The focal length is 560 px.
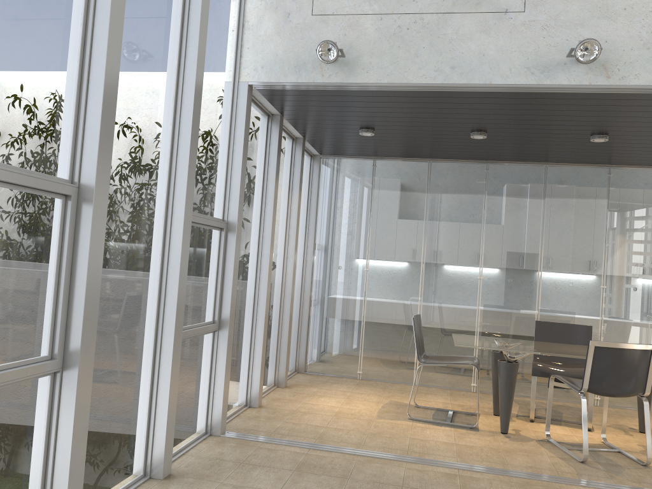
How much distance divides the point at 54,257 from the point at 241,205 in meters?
2.03

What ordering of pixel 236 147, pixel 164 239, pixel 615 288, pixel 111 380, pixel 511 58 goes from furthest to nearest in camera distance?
pixel 615 288 > pixel 236 147 > pixel 511 58 > pixel 164 239 > pixel 111 380

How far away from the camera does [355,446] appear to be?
4232 millimetres

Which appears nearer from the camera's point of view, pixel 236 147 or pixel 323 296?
pixel 236 147

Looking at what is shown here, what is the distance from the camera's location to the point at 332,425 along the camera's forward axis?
4742 millimetres

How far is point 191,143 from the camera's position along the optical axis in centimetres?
344

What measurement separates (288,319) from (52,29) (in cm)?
415

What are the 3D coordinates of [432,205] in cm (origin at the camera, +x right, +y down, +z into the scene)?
(127, -46, 677)

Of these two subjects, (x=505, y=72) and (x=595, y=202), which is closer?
(x=505, y=72)

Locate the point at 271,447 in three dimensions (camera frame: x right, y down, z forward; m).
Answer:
(-0.39, 1.46, 4.08)

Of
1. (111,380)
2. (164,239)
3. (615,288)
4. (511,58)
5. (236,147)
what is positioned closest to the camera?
(111,380)

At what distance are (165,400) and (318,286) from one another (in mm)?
3745

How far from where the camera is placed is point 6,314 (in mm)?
2189

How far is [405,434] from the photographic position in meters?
4.64

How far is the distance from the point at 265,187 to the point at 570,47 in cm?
273

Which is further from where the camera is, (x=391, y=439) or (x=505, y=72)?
(x=391, y=439)

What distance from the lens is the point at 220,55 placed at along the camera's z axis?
4075 millimetres

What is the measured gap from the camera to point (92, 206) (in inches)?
98.6

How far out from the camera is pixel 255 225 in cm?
509

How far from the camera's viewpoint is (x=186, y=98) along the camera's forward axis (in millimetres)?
3438

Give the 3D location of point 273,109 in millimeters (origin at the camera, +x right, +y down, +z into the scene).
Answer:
(-471, -1213, 5062)

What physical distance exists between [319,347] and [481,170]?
113 inches

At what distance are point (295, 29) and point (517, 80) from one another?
1.68 metres
